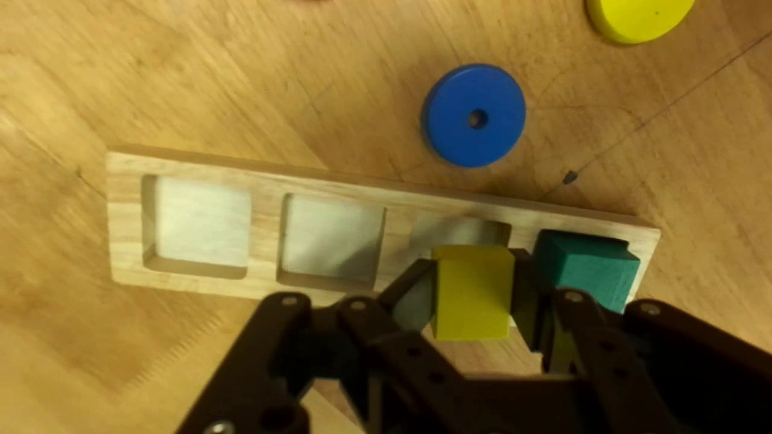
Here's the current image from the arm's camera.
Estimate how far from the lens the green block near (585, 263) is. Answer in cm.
Roughly 16.9 cm.
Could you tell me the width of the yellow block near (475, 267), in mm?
Roughly 26 mm.
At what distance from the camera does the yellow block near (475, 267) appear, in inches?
Roughly 5.9 in.
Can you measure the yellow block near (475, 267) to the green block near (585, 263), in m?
Roughly 0.049 m.
